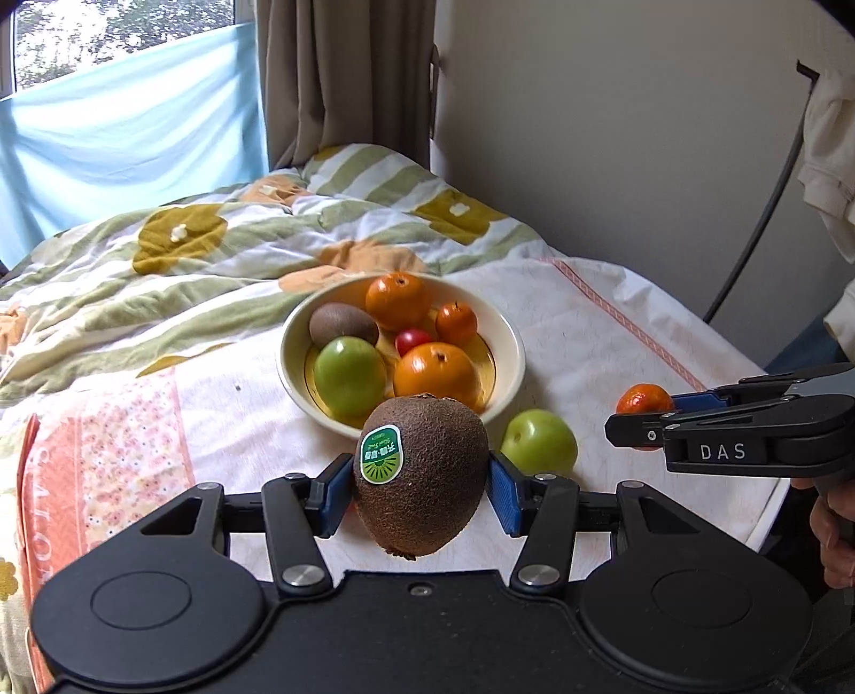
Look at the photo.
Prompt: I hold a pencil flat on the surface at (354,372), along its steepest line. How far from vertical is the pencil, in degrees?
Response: 46

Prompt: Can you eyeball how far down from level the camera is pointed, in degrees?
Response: 43

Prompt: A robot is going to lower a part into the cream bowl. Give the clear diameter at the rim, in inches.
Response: 8

